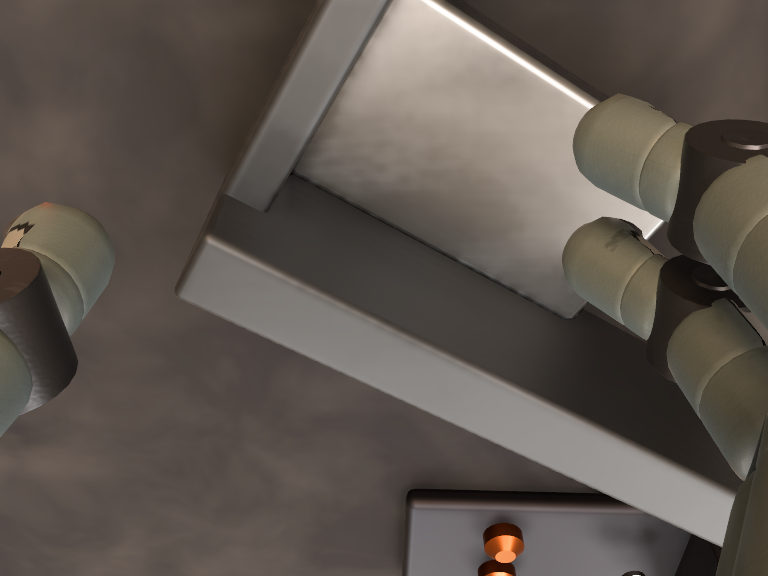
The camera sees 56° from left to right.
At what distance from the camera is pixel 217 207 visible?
16.8 cm

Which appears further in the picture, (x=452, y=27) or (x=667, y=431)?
(x=667, y=431)

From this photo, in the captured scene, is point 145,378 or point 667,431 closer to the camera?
point 667,431

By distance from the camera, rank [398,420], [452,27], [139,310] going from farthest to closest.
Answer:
[398,420]
[139,310]
[452,27]

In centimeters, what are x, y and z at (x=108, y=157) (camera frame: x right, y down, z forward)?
(-8.2, -3.9, 21.4)

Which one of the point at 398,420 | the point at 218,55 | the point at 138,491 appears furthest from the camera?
the point at 138,491

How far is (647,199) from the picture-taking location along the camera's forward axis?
11.0 centimetres

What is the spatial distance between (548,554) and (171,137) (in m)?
0.222

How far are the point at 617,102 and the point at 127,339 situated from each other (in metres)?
0.193

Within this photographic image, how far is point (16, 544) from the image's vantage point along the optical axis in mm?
320

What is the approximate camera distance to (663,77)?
0.649ft

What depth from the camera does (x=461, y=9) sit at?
0.571ft

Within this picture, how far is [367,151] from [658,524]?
19.9 centimetres

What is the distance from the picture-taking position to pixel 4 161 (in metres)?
0.216

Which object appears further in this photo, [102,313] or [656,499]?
[102,313]

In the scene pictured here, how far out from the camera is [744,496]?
0.084 metres

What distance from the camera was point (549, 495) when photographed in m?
0.289

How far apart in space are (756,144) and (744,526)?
60 mm

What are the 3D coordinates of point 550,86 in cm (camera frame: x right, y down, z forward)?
(4.2, -5.1, 18.2)

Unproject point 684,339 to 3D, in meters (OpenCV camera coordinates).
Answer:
(0.045, 0.008, 0.107)

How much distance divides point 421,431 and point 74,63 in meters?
0.172

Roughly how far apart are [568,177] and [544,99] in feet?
0.077

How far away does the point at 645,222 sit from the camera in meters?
0.203
